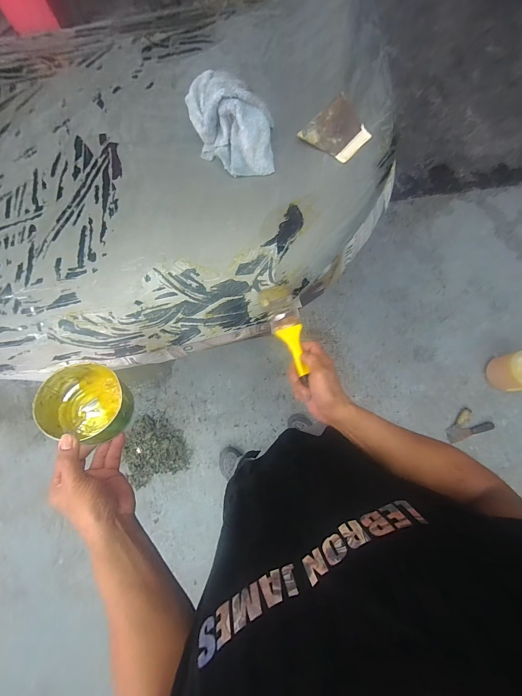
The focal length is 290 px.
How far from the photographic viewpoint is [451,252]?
1.51 metres

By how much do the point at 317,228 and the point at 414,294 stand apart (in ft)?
3.87

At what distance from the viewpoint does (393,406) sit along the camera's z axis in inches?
53.74

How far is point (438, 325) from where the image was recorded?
4.766 feet

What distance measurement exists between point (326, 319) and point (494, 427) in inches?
35.79

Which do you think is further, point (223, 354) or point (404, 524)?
point (223, 354)

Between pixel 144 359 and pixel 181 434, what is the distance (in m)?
0.87

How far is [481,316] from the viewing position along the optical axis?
1455 millimetres

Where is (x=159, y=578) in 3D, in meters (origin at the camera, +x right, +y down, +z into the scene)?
(-0.124, 0.284, 0.352)

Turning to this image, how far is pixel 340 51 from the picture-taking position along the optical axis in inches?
23.44

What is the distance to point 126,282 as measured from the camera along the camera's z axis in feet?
1.66

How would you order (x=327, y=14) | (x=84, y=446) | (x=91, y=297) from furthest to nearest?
1. (x=327, y=14)
2. (x=91, y=297)
3. (x=84, y=446)

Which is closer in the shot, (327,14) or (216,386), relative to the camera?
(327,14)

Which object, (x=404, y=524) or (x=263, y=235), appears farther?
(x=263, y=235)

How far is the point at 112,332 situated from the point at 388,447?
1.607ft

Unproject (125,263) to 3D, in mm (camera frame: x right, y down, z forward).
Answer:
(-240, -150, 507)

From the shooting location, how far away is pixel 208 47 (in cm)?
61.1

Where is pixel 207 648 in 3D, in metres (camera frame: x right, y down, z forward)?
(-0.042, 0.235, 0.224)

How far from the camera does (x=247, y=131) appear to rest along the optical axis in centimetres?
49.7

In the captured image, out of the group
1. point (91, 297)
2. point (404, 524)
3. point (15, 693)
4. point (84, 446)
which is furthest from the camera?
point (15, 693)

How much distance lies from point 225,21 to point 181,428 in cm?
136.1

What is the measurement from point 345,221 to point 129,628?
664mm

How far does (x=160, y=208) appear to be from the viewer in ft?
1.71
